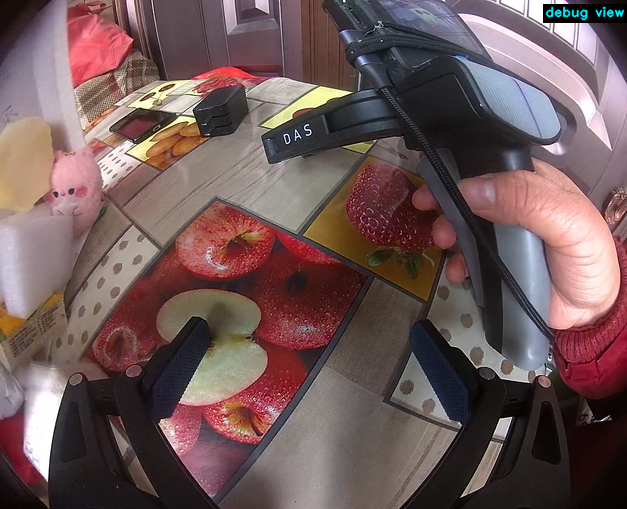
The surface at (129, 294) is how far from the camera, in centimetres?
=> 11.9
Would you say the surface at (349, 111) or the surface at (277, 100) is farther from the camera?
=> surface at (277, 100)
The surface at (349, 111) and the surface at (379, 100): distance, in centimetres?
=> 1.4
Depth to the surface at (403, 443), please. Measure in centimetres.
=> 7.9
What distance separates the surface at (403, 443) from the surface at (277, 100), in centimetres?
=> 34.2
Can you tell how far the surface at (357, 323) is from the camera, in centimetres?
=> 11.3
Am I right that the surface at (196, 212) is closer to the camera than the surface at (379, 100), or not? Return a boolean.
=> false
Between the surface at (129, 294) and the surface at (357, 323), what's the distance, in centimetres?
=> 13.7
